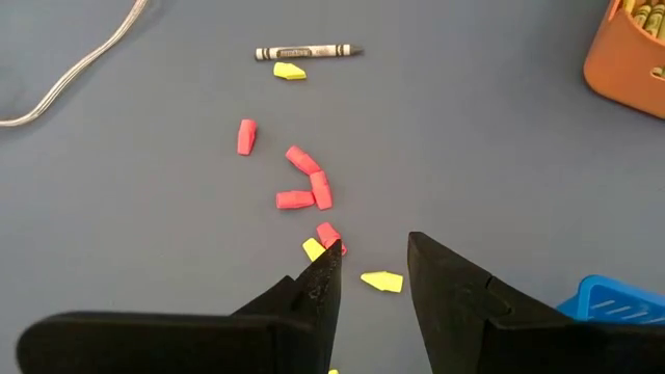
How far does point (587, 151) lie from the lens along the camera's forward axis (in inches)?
9.41

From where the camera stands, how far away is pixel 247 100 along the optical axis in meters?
0.267

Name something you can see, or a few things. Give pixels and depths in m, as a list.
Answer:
- grey crayon (309, 52): 0.277 m

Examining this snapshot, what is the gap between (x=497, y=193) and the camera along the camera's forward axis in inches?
9.07

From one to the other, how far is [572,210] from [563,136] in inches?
2.25

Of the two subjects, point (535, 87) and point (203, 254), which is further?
point (535, 87)

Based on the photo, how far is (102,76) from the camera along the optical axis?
282 mm

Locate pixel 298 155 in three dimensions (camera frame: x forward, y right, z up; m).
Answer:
(0.236, -0.026, 0.025)

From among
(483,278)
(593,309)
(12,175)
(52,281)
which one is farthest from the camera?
(12,175)

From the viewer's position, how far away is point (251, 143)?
0.247 metres

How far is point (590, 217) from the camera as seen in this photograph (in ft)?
0.727

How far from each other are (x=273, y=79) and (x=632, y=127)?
273 millimetres

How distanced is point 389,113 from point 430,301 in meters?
0.194

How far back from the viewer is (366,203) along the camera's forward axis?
231mm

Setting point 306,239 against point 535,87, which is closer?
point 306,239

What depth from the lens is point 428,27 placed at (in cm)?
28.7

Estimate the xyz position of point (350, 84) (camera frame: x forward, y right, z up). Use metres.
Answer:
(0.268, 0.012, 0.084)

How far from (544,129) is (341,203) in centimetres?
16.1
